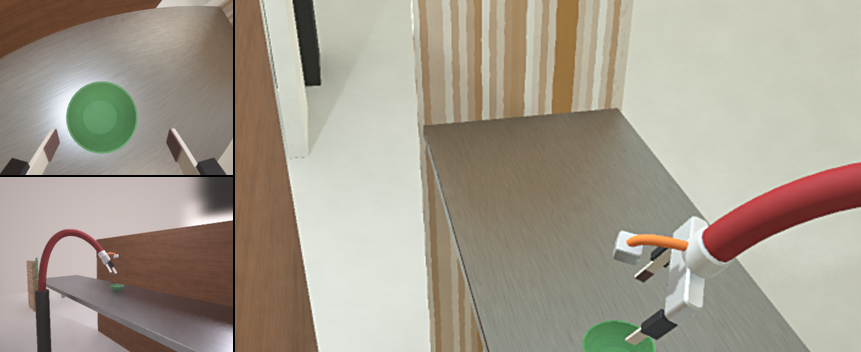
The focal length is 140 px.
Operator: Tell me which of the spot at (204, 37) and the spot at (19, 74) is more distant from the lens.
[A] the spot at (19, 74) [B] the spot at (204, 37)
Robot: B
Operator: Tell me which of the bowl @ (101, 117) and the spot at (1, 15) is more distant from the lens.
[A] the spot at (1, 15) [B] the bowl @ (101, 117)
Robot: A
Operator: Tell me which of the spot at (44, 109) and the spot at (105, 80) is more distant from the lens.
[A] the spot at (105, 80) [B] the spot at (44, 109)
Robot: A
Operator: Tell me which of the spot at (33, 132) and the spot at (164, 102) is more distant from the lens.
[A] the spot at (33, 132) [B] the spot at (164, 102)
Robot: B
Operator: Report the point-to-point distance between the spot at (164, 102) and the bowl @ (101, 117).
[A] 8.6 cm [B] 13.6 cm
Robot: B
